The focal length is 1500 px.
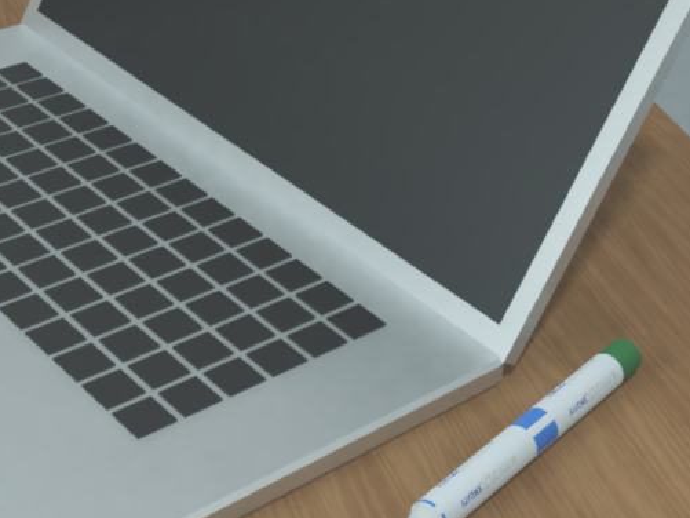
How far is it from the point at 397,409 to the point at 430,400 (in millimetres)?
15

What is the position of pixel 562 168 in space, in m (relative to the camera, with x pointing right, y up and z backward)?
(0.079, 0.033, -0.547)

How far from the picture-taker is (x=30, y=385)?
0.524 m

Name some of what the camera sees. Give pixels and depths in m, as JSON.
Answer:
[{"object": "marker", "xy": [517, 445], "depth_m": 0.509}, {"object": "laptop", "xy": [193, 239], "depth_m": 0.605}]

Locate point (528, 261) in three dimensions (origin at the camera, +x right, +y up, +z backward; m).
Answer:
(0.067, -0.001, -0.551)

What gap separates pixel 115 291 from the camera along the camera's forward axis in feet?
1.876

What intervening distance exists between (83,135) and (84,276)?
0.110 m

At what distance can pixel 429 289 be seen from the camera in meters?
0.578

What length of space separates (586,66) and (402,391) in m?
0.136

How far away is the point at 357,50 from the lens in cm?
61.8

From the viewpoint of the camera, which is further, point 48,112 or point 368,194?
point 48,112

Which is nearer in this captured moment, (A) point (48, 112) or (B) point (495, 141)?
(B) point (495, 141)

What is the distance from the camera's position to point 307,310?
57.0 centimetres

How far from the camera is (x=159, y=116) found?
0.690 m

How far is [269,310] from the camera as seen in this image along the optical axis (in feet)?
1.860

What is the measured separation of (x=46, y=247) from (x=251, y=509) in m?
0.162

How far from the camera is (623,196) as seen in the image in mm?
679
